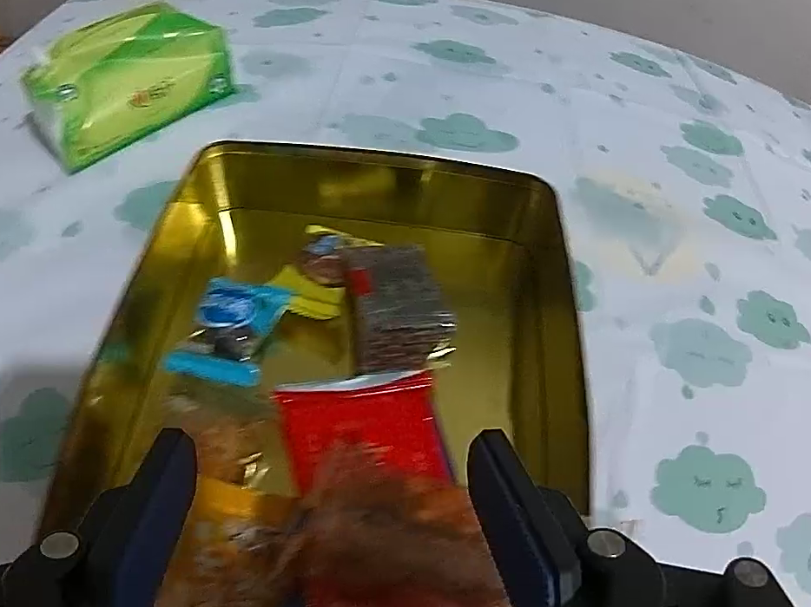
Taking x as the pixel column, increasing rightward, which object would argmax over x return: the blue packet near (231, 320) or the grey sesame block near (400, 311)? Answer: the grey sesame block
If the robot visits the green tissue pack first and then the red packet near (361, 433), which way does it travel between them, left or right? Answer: right
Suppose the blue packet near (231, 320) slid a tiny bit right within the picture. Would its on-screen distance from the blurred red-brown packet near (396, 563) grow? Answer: no
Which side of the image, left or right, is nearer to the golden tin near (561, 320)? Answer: right
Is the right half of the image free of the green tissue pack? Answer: yes
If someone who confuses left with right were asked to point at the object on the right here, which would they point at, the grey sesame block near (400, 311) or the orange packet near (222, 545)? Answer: the orange packet
